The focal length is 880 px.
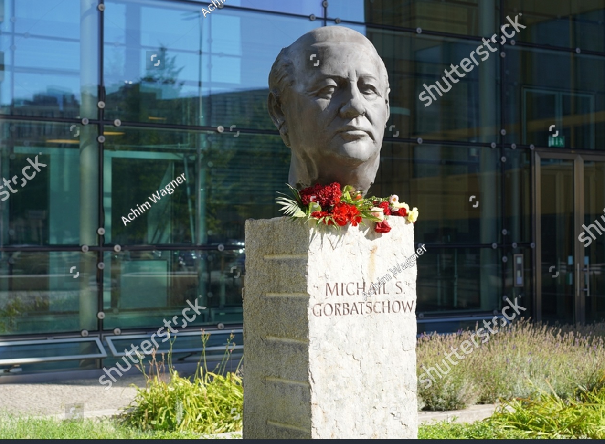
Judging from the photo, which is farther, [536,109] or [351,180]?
[536,109]

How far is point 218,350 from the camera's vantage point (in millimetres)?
12975

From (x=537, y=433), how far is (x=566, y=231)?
29.5 feet

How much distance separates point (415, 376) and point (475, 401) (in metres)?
2.70

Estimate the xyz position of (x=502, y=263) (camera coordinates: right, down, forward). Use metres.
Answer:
(3.47, 0.72, 15.33)

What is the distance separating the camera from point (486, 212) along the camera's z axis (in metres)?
15.3

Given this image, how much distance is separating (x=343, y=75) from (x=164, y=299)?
7209mm

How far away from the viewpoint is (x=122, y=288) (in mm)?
12534

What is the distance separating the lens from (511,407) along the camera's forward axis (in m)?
8.41

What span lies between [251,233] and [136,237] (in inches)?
241

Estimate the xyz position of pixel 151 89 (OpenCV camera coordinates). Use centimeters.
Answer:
(-219, -192, 1280)

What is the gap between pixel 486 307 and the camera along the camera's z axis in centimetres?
1527

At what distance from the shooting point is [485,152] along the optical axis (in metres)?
15.3

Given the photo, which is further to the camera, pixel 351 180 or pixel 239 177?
pixel 239 177

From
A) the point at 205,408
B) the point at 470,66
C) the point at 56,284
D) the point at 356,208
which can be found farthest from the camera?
the point at 470,66

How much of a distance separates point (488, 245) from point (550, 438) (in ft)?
26.7

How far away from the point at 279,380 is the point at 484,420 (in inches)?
96.3

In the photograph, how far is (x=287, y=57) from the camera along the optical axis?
21.8 feet

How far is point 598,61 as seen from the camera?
16.3m

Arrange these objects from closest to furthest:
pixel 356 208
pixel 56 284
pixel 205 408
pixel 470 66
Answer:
pixel 356 208
pixel 205 408
pixel 56 284
pixel 470 66

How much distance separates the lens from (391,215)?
21.5 feet

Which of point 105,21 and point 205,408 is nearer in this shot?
point 205,408

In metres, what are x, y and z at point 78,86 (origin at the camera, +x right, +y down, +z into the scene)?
(-3.13, -1.89, 12.37)
